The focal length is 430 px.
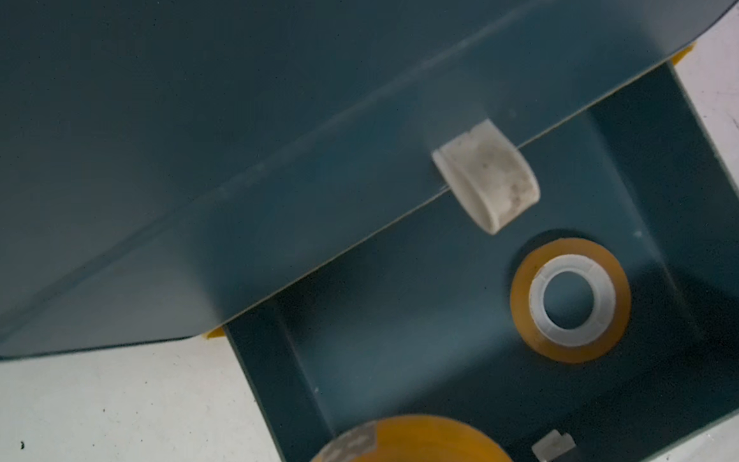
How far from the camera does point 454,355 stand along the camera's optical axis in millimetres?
195

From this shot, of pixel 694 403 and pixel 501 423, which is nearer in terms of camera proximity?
pixel 694 403

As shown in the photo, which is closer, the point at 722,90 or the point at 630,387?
the point at 630,387

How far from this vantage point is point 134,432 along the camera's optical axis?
0.679ft

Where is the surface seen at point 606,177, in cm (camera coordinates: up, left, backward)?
(2.3, -11.3, -20.1)

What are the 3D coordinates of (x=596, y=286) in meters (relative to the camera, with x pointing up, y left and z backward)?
(-0.025, -0.107, -0.194)

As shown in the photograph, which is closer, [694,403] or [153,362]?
[694,403]

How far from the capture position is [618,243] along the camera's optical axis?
0.643 feet

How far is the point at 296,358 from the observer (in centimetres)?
20.1

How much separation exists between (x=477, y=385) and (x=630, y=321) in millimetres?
76

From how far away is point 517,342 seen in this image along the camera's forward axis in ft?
0.634

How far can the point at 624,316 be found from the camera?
189mm

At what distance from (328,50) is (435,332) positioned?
164mm

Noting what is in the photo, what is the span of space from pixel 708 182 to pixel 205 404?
0.233 meters

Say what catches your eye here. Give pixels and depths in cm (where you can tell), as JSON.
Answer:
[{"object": "orange-yellow ring", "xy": [428, 449]}, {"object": "matching ring", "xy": [570, 351]}, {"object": "drawer", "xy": [678, 407], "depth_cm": 15.3}]

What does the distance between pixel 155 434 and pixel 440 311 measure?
150 millimetres

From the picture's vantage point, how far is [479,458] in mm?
78

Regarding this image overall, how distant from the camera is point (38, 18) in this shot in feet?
0.132
